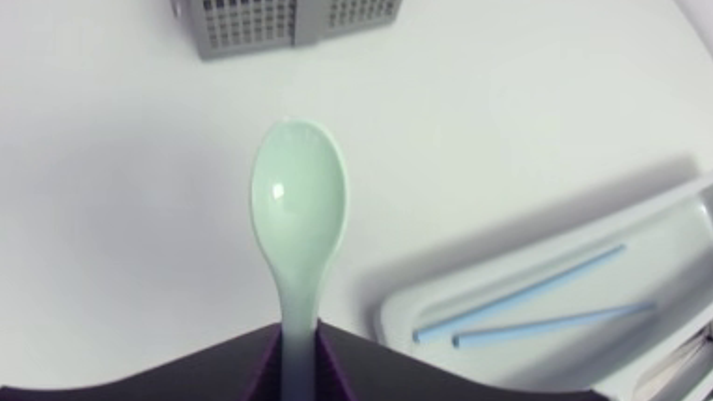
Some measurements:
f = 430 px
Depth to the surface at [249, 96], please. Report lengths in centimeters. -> 25.7 cm
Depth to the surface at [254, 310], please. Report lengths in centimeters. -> 21.4 cm
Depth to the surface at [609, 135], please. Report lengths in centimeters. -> 30.3 cm
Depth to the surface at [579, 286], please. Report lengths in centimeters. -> 25.1 cm
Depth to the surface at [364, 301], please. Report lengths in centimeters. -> 22.6 cm
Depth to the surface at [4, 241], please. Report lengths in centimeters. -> 19.7 cm
